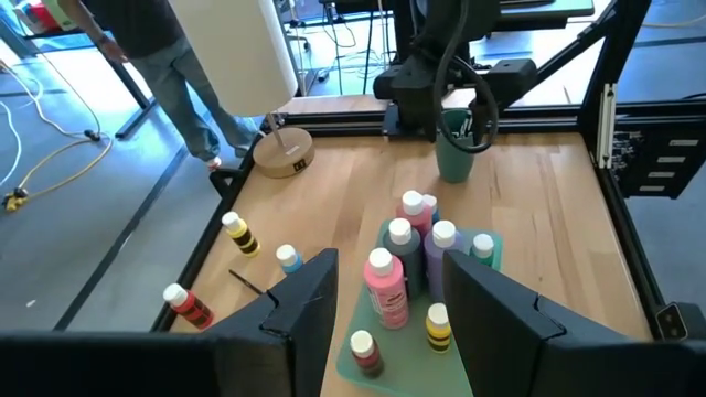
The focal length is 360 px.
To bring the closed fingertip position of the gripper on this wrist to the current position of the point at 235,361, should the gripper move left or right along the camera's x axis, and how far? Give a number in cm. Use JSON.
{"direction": "left", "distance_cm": 2.3}

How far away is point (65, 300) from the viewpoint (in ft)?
5.706

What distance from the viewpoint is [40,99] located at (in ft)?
10.970

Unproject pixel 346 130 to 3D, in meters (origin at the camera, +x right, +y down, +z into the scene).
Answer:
(-0.022, -0.170, 0.848)

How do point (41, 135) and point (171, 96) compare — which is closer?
point (171, 96)

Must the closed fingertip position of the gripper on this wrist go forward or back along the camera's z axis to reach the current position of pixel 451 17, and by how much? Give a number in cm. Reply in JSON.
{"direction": "forward", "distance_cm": 21.3}

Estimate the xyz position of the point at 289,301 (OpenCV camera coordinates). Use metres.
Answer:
(-0.013, 0.020, 0.071)

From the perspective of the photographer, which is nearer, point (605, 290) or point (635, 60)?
point (605, 290)

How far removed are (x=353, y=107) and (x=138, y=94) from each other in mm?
2629

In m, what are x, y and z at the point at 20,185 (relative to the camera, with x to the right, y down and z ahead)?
(-2.329, -0.113, 2.449)

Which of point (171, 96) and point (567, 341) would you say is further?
point (171, 96)

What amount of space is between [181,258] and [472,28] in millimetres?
1826

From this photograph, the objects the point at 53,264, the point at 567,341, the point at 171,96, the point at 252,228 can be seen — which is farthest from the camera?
the point at 53,264

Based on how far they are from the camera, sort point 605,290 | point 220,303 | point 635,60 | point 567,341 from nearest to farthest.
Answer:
point 567,341 < point 605,290 < point 220,303 < point 635,60

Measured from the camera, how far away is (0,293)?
1.836 m

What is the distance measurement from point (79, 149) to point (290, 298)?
3320mm

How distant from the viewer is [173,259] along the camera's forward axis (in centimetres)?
179.5

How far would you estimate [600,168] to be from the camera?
65.8 cm

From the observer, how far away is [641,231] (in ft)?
4.783

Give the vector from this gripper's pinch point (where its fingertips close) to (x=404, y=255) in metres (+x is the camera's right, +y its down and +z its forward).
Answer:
(0.051, 0.048, 0.344)

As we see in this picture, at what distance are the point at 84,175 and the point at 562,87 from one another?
2.829 m

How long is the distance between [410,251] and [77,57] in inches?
185.77

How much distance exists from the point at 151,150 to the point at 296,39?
1.307 m

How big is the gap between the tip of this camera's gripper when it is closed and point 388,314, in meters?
0.407

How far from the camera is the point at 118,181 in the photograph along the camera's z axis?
2.317m

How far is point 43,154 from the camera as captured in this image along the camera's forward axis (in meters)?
2.678

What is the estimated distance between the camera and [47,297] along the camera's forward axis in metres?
1.768
